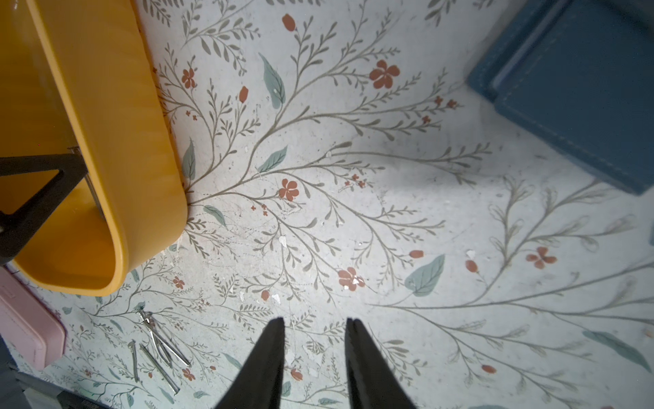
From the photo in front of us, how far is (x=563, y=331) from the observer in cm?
13.2

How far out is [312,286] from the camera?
181 millimetres

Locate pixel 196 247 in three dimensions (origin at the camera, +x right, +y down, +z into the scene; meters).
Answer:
(-0.112, 0.041, 0.213)

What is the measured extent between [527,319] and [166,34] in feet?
0.97

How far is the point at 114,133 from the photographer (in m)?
0.14

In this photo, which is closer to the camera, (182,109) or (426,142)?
(426,142)

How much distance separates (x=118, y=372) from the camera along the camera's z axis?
13.10 inches

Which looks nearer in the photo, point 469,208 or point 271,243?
point 469,208

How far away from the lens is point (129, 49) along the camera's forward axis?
0.16 metres

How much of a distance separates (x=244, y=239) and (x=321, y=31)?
149mm

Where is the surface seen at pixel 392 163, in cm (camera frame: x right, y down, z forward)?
(4.5, -2.0, 13.8)

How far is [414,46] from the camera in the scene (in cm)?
12.0

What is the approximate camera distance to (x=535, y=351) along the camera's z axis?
140 millimetres

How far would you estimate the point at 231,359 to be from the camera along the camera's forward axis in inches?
9.43

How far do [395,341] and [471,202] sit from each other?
0.11m

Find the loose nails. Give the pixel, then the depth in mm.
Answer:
(147, 319), 267 mm

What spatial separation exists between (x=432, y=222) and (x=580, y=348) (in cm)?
10.5

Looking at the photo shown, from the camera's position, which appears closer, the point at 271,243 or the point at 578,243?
the point at 578,243
